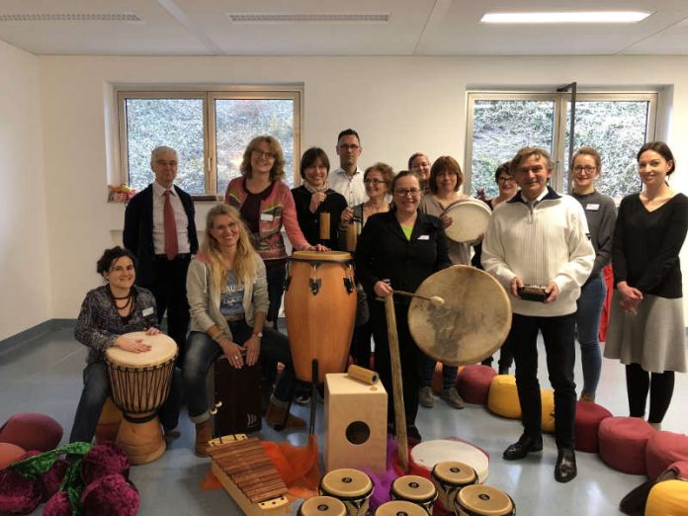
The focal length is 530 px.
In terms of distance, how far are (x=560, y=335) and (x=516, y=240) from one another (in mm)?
457

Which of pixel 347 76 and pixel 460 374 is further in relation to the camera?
pixel 347 76

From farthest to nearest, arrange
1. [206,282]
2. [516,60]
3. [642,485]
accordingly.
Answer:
[516,60] → [206,282] → [642,485]

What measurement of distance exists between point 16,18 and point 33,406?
2661 mm

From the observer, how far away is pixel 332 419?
232 cm

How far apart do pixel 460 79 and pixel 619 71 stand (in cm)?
142

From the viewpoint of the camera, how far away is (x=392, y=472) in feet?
7.68

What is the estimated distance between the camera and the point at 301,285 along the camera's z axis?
2.55m

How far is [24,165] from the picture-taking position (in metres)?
4.59

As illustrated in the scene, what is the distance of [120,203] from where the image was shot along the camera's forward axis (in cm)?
491

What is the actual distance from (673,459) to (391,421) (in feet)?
4.15

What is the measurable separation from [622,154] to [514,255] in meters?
3.54

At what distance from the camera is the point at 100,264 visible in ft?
8.75

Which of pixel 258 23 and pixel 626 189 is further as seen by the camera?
pixel 626 189

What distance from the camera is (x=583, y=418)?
2.67m

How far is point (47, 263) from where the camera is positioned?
4.99 meters

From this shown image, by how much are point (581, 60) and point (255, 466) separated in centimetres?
440

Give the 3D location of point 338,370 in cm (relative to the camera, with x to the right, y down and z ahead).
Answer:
(-3, 56, 262)

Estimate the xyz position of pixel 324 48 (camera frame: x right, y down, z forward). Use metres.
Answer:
(-0.16, -1.78, 4.51)

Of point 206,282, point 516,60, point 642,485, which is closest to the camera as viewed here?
point 642,485

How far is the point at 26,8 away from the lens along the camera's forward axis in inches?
137

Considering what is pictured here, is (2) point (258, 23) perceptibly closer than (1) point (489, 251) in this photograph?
No

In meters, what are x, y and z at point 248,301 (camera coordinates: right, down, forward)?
(-0.51, 0.23, 2.81)
